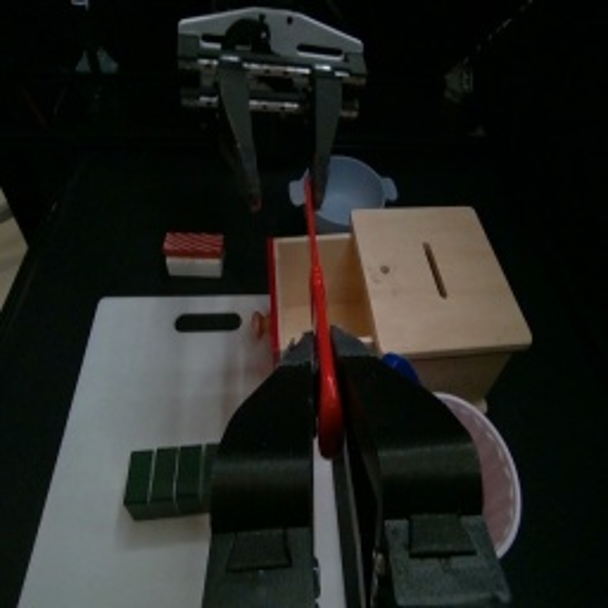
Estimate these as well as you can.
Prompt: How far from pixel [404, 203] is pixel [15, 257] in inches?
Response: 42.8

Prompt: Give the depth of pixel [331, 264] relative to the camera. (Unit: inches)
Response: 16.5

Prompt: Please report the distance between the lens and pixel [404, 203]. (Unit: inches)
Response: 23.7

